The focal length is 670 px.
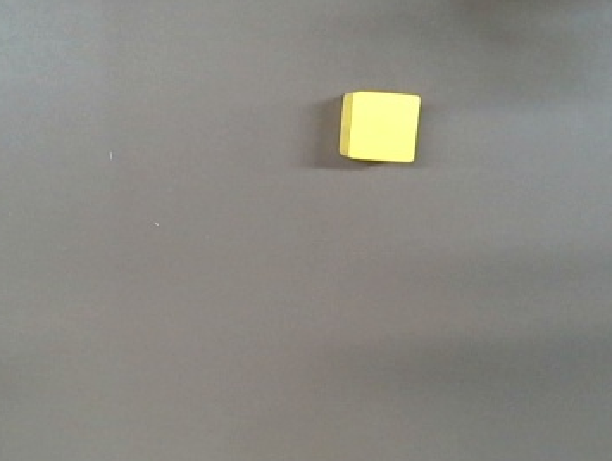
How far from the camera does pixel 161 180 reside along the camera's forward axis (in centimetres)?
54.3

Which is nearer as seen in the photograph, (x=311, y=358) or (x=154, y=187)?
(x=154, y=187)

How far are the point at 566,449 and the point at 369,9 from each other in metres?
0.421

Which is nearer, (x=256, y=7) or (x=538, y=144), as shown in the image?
(x=256, y=7)

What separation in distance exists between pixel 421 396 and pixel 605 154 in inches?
9.98

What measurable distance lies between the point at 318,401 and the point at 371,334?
7.6 centimetres

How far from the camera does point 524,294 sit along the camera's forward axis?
23.23 inches

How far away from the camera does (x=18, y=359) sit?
1.821ft

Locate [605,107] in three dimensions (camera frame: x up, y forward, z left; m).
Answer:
(0.099, 0.570, -0.241)

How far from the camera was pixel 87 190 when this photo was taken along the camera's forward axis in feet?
1.764

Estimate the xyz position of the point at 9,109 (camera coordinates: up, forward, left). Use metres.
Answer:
(0.098, 0.521, 0.241)

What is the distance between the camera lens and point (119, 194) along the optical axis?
1.775 ft

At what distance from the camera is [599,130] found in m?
0.572

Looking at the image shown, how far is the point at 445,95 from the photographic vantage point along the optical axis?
1.821ft

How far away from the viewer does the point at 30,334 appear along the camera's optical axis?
55.2cm

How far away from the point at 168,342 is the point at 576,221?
36.0 centimetres

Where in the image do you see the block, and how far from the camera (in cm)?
[380,128], 50.4 cm

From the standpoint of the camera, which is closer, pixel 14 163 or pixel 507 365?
pixel 14 163
